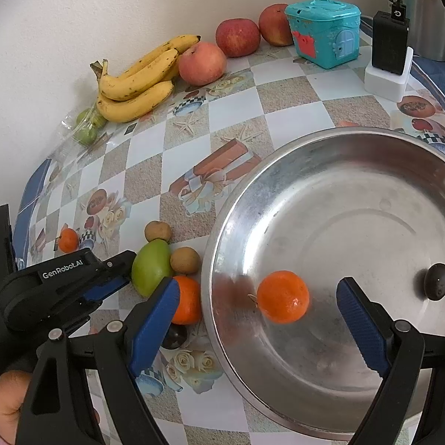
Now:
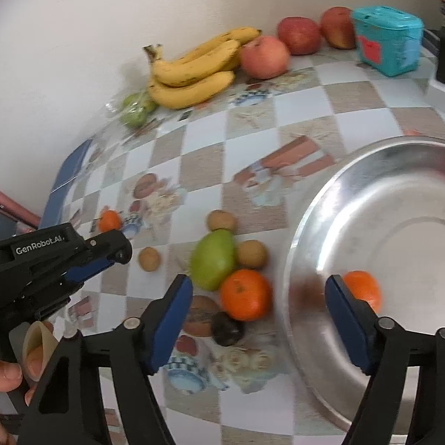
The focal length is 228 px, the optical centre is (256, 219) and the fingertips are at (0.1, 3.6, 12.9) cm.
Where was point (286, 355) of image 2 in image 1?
[221, 355]
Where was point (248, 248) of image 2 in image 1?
[179, 256]
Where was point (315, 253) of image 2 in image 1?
[240, 255]
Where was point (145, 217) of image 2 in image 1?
[98, 232]
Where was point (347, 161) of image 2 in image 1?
[268, 161]
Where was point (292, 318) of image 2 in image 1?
[220, 320]
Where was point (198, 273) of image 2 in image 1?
[138, 282]
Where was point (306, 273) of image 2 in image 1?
[232, 275]
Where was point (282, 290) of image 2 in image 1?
[208, 294]
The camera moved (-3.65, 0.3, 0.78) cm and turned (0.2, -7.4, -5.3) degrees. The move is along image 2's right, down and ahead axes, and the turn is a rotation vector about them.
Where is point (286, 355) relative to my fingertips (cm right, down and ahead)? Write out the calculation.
Match in image 1: (221, 355)
Lens distortion: too large to triangulate
Depth by eye: about 12.7 cm
Right of the camera: about 1.9 cm
Down from the camera: about 8.8 cm
From the fingertips = (right, down, depth) - fingertips = (1.9, 8.8, 12.7) - (0.1, 3.6, 12.9) = (1.8, 5.2, -0.2) cm
Would the fingertips close on that exact spot? no
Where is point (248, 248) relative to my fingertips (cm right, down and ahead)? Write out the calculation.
Match in image 1: (179, 256)
Lens distortion: too large to triangulate
Depth by eye: about 17.9 cm
Right of the camera = (x - centre x) * depth / focal length = (248 - 256) * 17.9 / 228 = -0.6 cm
Down from the camera = (y - centre y) * depth / focal length = (248 - 219) * 17.9 / 228 = 2.3 cm
From the fingertips = (right, down, depth) - fingertips = (-0.6, 2.3, 17.9) - (0.1, 3.6, 12.9) = (-0.7, -1.3, 5.0) cm
Would the fingertips close on that exact spot? no
